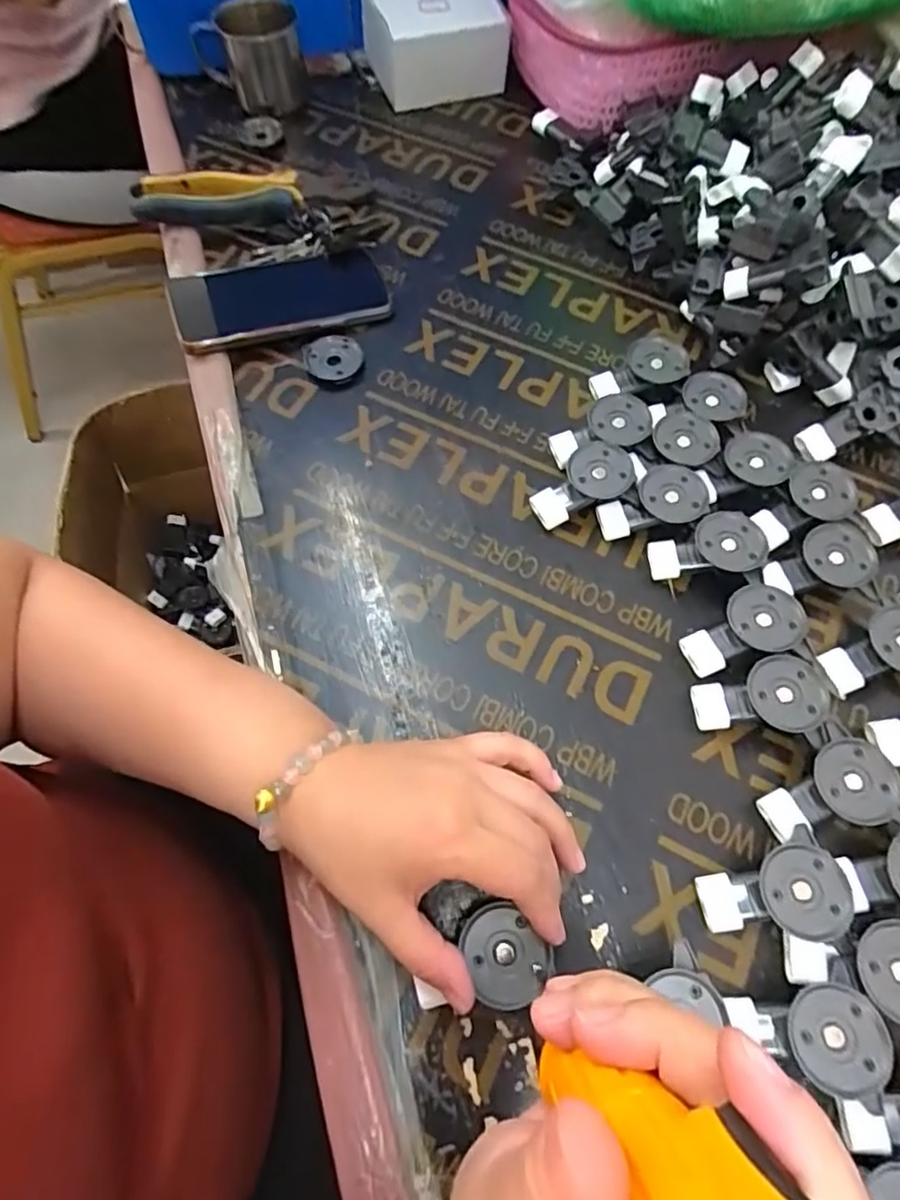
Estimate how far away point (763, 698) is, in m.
0.342
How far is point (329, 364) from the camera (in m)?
0.461
